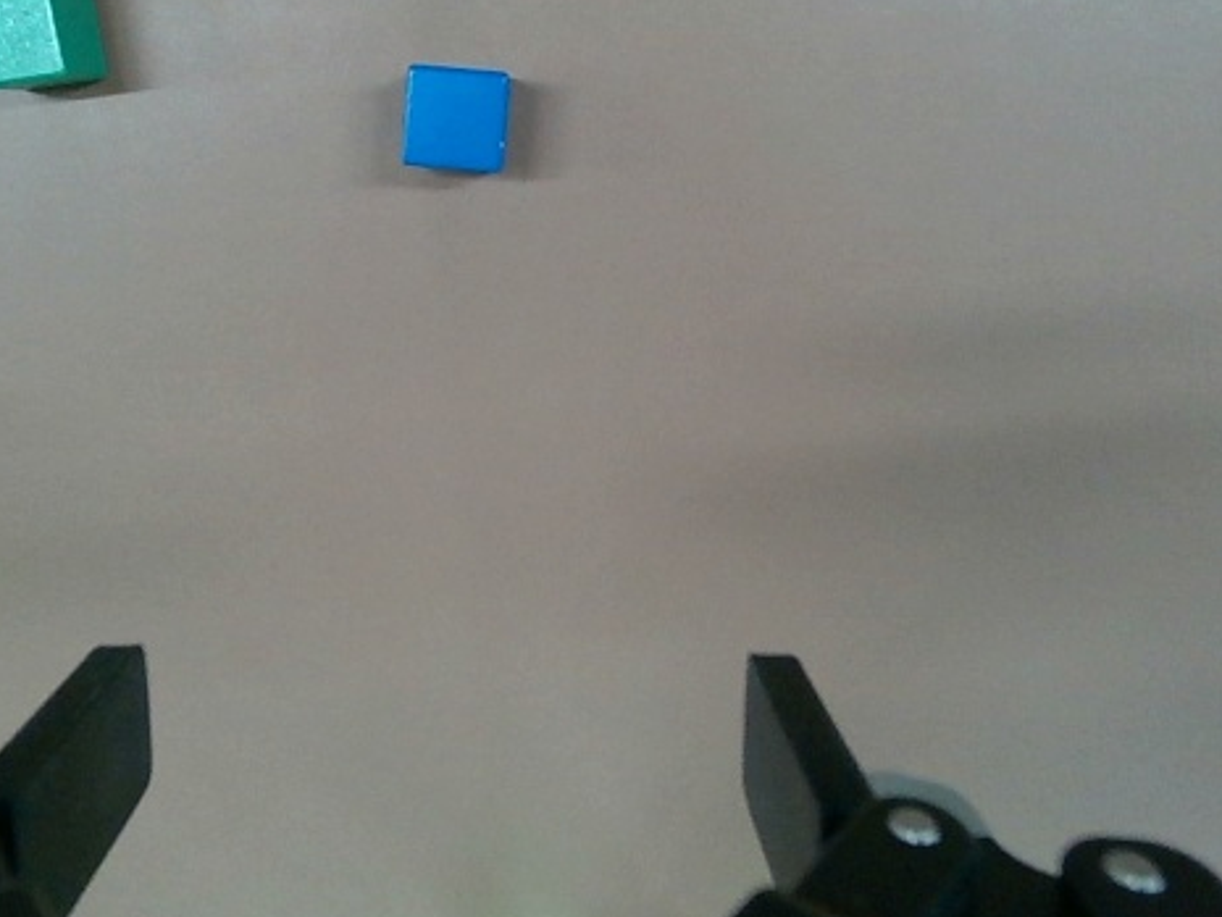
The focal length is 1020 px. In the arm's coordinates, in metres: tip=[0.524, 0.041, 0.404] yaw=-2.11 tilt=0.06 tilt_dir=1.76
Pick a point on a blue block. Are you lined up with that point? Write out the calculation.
Blue block: at (455, 106)
Going straight down, the gripper lands at: (529, 302)
Gap right in the picture ≈ -0.033 m
Gap up in the picture ≈ 0.105 m
Picture right, in the arm's axes = (cos(yaw), sin(yaw)) = (cos(-2.11), sin(-2.11)) = (-0.513, -0.858)
Picture up, in the arm's axes = (-sin(yaw), cos(yaw)) = (0.858, -0.513)
Move = gap right · picture right + gap up · picture up = -0.033 · (-0.513, -0.858) + 0.105 · (0.858, -0.513) = (0.107, -0.026) m
Goal = tip + move = (0.524, 0.041) + (0.107, -0.026) = (0.631, 0.015) m
Distance to move = √(0.107² + (-0.026)²) = 0.110 m
Lined up (within 0.02 m)? 0.110 ≥ 0.02, so no
